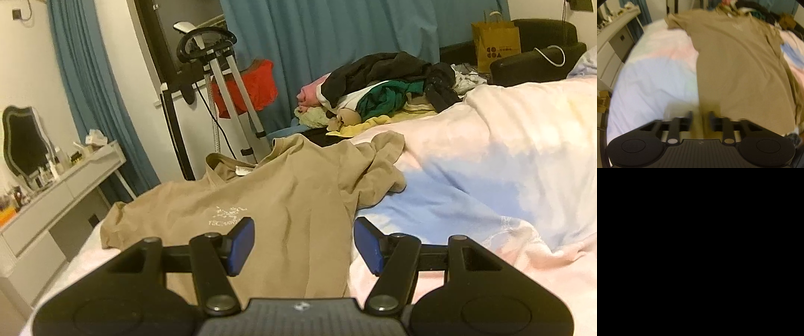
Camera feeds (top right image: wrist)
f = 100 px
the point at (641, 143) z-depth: 5 cm.
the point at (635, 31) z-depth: 120 cm.
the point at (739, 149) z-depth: 5 cm.
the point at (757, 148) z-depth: 5 cm.
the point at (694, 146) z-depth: 6 cm.
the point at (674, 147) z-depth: 5 cm.
